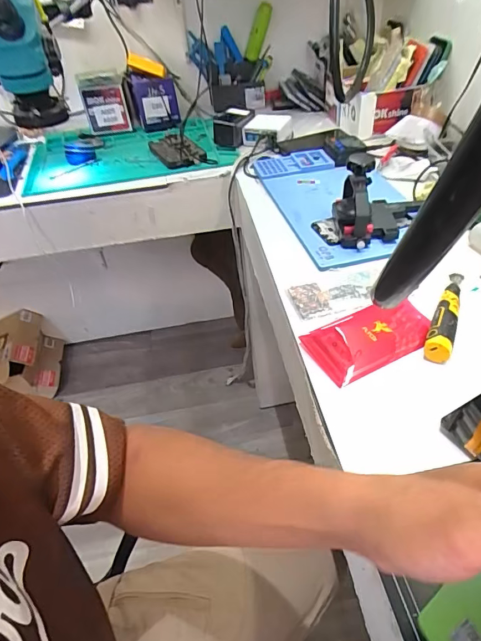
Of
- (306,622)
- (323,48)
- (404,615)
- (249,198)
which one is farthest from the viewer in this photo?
(323,48)

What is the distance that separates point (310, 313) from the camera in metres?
0.541

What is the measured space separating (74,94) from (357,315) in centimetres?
77.5

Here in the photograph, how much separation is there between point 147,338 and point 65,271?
37.2 centimetres

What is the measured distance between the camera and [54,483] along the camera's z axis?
27.4cm

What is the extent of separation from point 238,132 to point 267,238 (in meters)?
0.239

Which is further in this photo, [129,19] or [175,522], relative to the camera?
[129,19]

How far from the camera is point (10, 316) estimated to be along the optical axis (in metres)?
1.473

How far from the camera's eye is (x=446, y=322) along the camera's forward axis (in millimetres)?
468

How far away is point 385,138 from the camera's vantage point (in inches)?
36.73

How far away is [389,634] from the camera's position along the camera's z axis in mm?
339

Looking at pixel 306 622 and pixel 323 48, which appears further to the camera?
pixel 323 48

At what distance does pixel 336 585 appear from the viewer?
0.532 m

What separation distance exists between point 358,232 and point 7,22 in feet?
1.782

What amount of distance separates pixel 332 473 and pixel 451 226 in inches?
6.39

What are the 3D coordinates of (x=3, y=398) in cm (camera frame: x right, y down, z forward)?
(-15.5, 5.4, 28.1)

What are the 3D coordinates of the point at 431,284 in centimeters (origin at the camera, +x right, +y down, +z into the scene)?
(26.2, -4.6, 55.6)

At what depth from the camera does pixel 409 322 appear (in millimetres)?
490

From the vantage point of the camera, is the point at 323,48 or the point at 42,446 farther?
the point at 323,48

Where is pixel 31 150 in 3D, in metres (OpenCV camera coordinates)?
(-0.440, -0.351, 0.985)

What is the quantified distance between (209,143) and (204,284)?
0.613 meters

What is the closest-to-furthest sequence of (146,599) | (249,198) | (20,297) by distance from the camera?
(146,599), (249,198), (20,297)

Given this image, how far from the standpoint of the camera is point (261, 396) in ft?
4.605
